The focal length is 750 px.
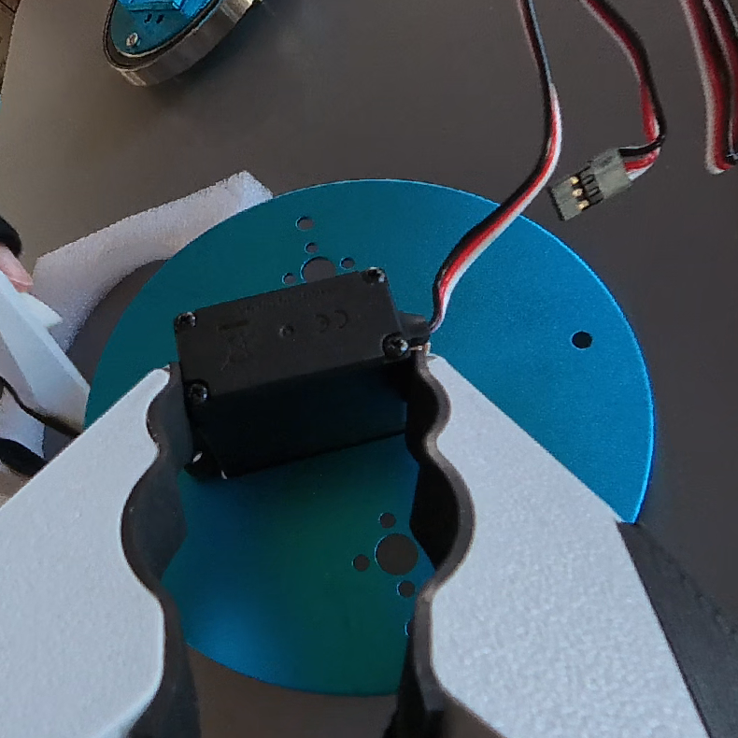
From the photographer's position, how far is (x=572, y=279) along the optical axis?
168mm

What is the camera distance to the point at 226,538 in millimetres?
148

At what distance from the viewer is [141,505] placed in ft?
0.312

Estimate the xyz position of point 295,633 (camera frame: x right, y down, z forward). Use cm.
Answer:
(-1.5, 5.1, 13.8)

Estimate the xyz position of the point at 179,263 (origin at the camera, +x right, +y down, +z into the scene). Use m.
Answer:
(-0.047, -0.024, 0.182)

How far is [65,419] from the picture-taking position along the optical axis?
20.0cm

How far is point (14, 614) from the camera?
7.6 cm

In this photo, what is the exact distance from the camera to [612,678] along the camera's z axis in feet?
0.242

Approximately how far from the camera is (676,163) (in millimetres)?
178

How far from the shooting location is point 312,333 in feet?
0.441

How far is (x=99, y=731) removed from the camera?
0.209 ft
